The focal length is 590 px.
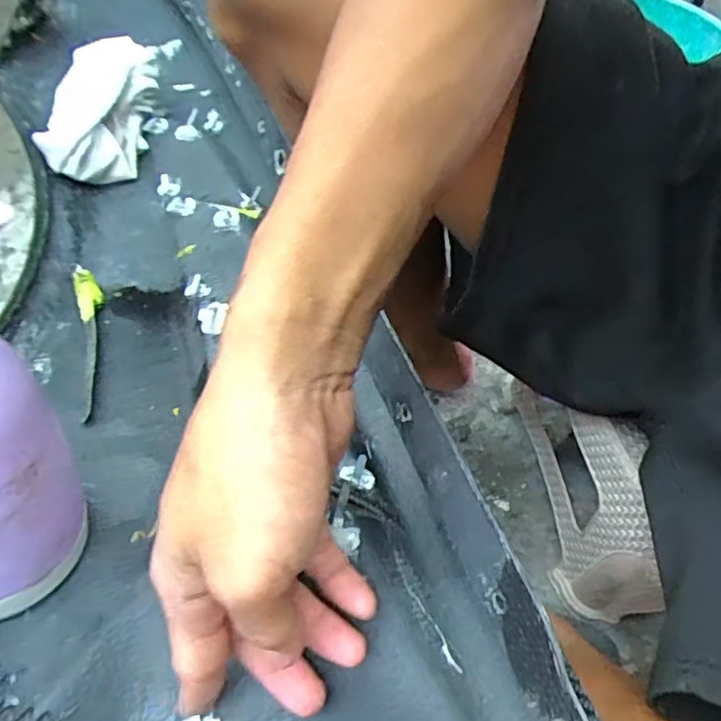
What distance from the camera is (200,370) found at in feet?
1.264

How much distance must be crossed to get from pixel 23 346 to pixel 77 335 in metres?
0.035

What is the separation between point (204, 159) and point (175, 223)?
3.50 inches

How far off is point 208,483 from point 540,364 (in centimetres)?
32.0

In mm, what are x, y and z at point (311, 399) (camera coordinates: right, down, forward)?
(-17, 14, 211)

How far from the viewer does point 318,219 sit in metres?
0.217

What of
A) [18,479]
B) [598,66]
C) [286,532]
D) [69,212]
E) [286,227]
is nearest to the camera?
[286,532]

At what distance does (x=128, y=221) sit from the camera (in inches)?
20.33

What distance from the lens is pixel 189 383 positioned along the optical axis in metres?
0.391

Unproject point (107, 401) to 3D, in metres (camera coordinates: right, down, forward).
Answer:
(-0.162, 0.026, 0.379)

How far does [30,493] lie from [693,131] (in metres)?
0.400

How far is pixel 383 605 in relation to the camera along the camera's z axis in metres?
0.276

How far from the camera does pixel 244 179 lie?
1.657 feet

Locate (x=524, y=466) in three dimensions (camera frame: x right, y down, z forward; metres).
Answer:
(0.175, 0.113, 0.630)

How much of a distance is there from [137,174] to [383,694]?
482 mm

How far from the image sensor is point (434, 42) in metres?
0.228

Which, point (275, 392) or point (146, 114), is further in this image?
point (146, 114)

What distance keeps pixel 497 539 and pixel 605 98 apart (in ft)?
0.855

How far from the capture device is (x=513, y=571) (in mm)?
231

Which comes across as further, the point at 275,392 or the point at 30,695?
the point at 30,695

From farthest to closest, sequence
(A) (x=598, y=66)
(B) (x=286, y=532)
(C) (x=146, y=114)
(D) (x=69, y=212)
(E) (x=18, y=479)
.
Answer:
(C) (x=146, y=114)
(D) (x=69, y=212)
(A) (x=598, y=66)
(E) (x=18, y=479)
(B) (x=286, y=532)

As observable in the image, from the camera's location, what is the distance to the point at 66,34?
0.702m
